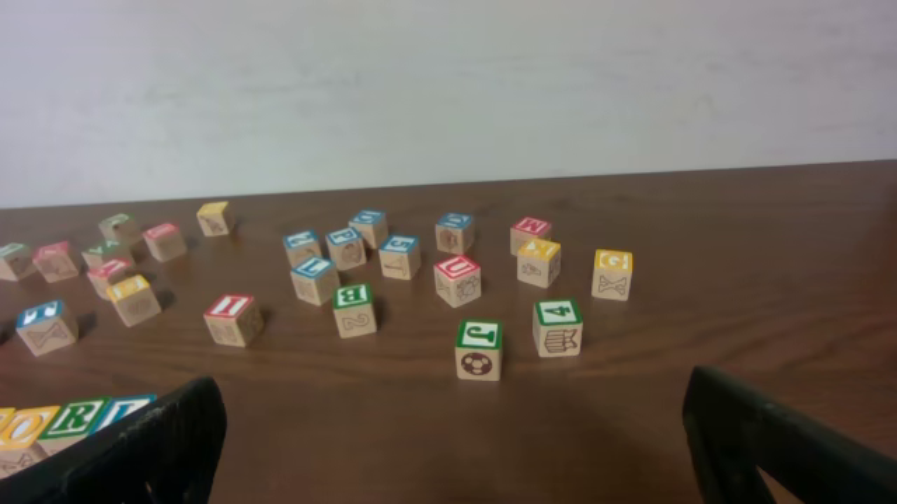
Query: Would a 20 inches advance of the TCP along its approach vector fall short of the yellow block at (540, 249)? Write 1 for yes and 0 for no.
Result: 0
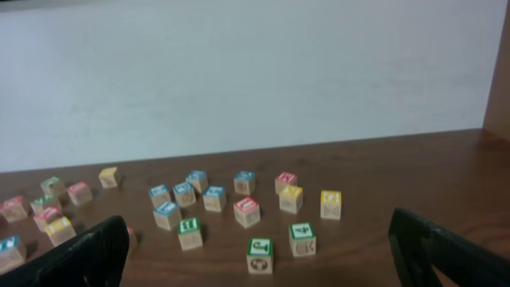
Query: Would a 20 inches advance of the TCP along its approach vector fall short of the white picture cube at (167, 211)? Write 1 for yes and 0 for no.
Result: 0
